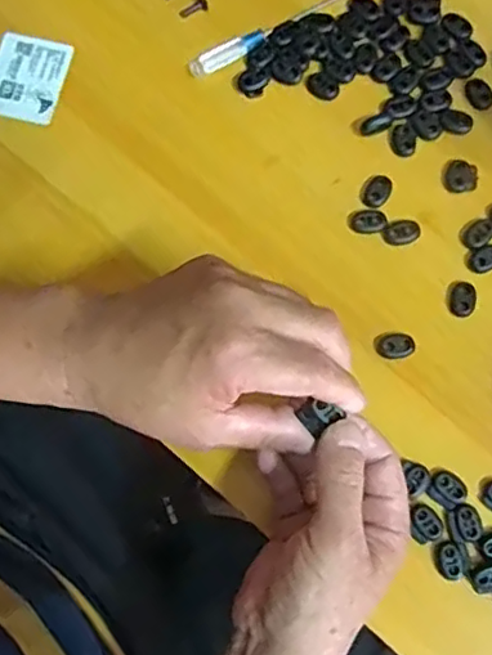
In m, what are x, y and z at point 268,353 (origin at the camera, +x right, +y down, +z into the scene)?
(0.010, 0.011, 0.308)

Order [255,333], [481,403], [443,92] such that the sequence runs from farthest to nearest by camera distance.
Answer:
[443,92] → [481,403] → [255,333]

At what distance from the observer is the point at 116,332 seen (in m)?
0.327

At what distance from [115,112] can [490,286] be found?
0.869ft

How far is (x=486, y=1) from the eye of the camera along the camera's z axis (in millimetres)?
488

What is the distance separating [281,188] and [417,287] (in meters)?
0.107

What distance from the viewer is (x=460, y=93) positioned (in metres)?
0.476

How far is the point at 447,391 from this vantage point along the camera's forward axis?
1.406 ft

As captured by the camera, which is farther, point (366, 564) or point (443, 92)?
point (443, 92)

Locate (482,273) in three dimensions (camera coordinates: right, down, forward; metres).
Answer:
(0.146, -0.033, 0.443)

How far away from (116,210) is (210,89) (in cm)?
10.2

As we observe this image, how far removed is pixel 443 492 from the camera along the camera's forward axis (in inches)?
16.07

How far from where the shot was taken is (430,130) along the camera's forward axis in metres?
0.470

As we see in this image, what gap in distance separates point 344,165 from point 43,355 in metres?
0.236

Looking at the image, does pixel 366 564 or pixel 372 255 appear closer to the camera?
pixel 366 564

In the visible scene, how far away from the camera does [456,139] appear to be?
18.39 inches

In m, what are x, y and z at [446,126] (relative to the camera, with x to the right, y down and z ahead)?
(0.130, -0.130, 0.471)

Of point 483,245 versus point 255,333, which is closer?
point 255,333

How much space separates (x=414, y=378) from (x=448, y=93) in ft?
0.628

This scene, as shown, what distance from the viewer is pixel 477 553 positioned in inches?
15.71

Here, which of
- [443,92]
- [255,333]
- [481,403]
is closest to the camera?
[255,333]

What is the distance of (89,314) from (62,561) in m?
0.234

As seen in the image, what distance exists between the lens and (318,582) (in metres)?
0.317
